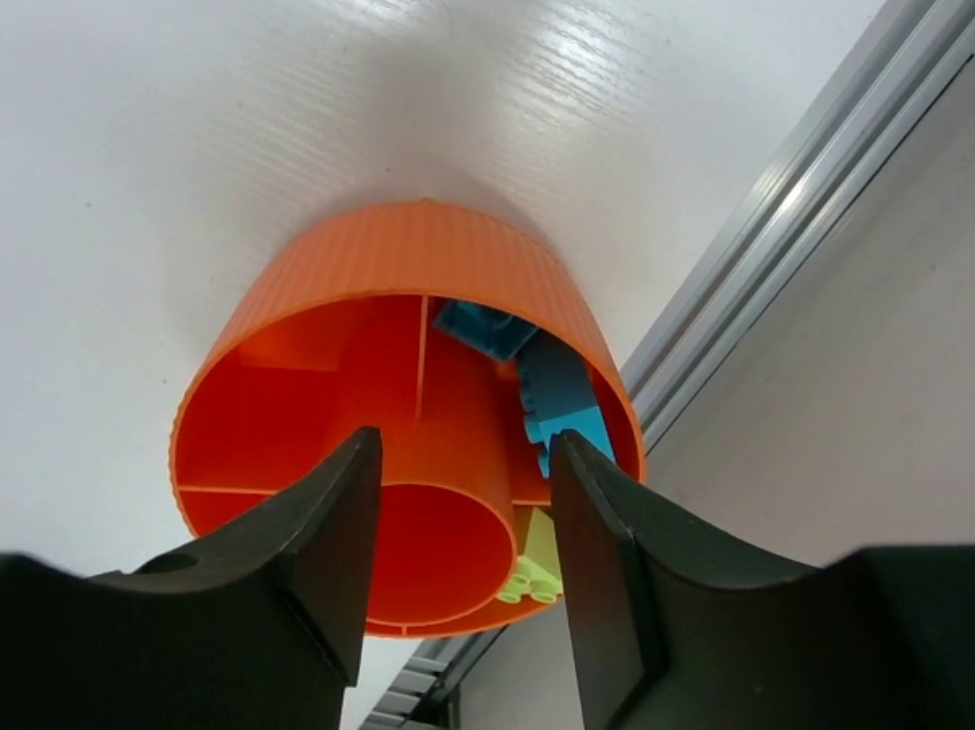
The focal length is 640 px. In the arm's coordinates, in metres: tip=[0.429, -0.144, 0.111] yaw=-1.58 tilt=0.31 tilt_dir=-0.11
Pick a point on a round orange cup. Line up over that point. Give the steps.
Round orange cup: pixel (329, 348)
Going straight down, the gripper lands at: (455, 237)
Error right in the image: about -0.053 m
Error up in the image: about -0.040 m
Image right, in the arm's axes = (cos(yaw), sin(yaw)) = (cos(-1.58), sin(-1.58)) = (-0.009, -1.000)
Image up, in the arm's axes = (-sin(yaw), cos(yaw)) = (1.000, -0.009)
Move = error right * image right + error up * image up = -0.053 * (-0.009, -1.000) + (-0.040) * (1.000, -0.009) = (-0.040, 0.053) m
Goal = tip + move = (0.429, -0.144) + (-0.040, 0.053) = (0.389, -0.091) m
Distance to move = sqrt((-0.040)^2 + 0.053^2) = 0.066 m
Already lined up (within 0.02 m)? 0.066 >= 0.02, so no
